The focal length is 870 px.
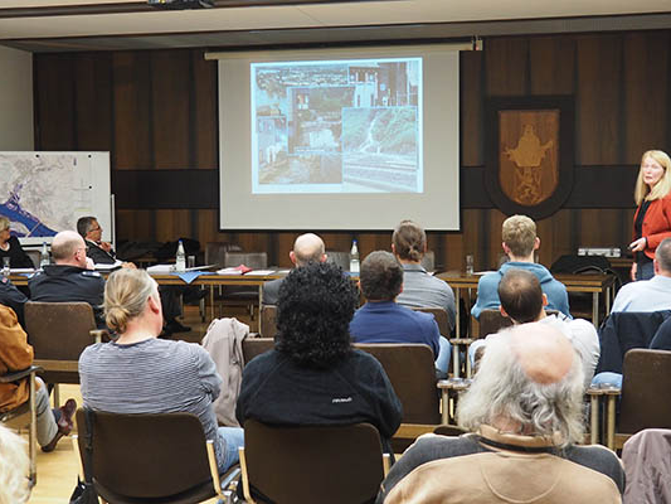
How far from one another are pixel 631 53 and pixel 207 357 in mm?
7668

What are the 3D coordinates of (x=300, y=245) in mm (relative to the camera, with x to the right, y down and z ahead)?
(-209, -41, 5133)

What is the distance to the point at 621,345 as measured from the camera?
4.00 m

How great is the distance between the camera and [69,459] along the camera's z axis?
4.71 metres

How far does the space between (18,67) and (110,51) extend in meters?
1.10

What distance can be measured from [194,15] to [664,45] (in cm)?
493

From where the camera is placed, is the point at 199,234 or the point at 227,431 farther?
the point at 199,234

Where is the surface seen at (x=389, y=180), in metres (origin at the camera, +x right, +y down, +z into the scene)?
(0.61, -0.80, 9.78)

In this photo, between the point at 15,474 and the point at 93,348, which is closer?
the point at 15,474

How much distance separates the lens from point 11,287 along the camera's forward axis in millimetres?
4971

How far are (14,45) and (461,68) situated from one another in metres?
5.22

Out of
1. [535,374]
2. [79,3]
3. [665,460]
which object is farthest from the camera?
[79,3]

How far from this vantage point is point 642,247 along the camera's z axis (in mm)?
5982

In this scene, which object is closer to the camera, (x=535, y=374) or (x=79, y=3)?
(x=535, y=374)

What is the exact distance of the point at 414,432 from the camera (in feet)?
12.0

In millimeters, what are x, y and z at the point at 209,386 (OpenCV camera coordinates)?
(-433, 461, 2976)

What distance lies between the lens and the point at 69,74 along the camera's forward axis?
10.7m

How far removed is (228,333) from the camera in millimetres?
3777

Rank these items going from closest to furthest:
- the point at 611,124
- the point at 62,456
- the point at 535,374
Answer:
the point at 535,374
the point at 62,456
the point at 611,124

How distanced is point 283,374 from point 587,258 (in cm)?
627

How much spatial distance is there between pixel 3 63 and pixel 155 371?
8.28m

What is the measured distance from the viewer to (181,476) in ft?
9.41

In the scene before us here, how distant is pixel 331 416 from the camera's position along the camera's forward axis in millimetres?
2512
